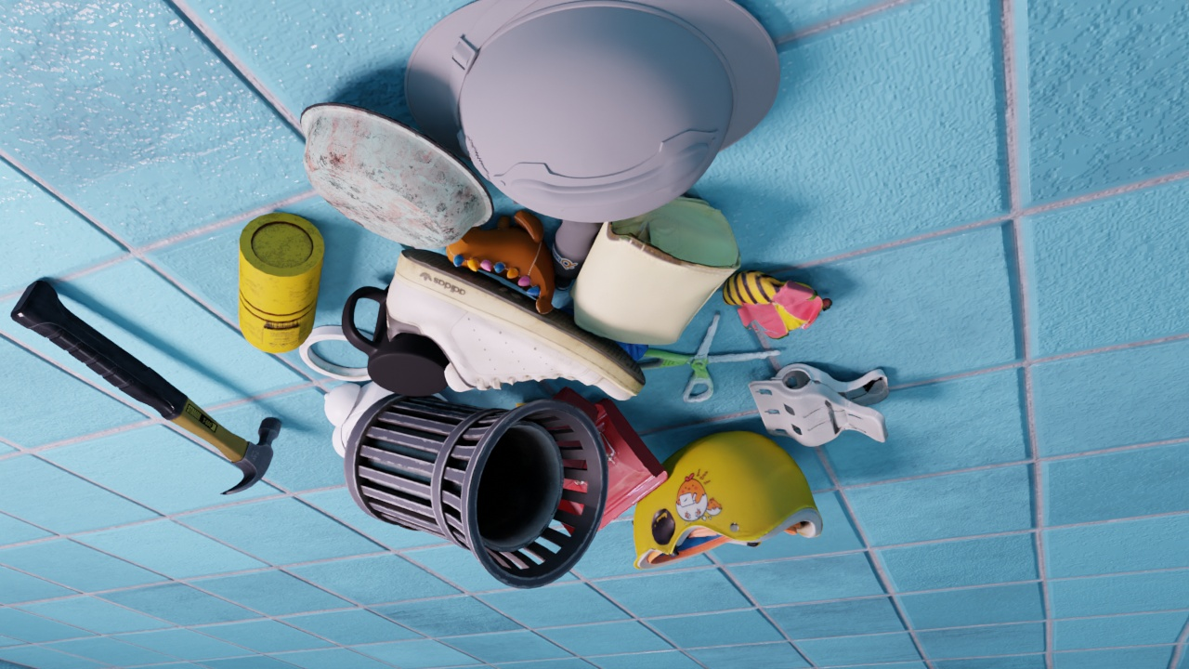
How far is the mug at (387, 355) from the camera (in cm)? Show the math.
Edge pixels: (348, 297), (439, 392)
Physical size ≈ 12.6 cm
Size in pixels = √((439 − 348)² + (392 − 297)²) = 132 px
Focal length ≈ 850 px
Depth = focal length × physical size ÷ size in pixels = 850 × 12.6 ÷ 132 = 81.1 cm
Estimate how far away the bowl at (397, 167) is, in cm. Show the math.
Edge pixels: (302, 112), (486, 222)
Physical size ≈ 16.2 cm
Size in pixels = √((486 − 302)² + (222 − 112)²) = 214 px
Depth = focal length × physical size ÷ size in pixels = 850 × 16.2 ÷ 214 = 64.3 cm
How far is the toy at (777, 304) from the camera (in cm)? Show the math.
Edge pixels: (726, 280), (828, 308)
Physical size ≈ 9.9 cm
Size in pixels = √((828 − 726)² + (308 − 280)²) = 106 px
Depth = focal length × physical size ÷ size in pixels = 850 × 9.9 ÷ 106 = 79.4 cm
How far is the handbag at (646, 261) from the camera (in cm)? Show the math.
Edge pixels: (580, 270), (736, 270)
Physical size ≈ 13.2 cm
Size in pixels = 736 − 580 = 156 px
Depth = focal length × physical size ÷ size in pixels = 850 × 13.2 ÷ 156 = 71.9 cm
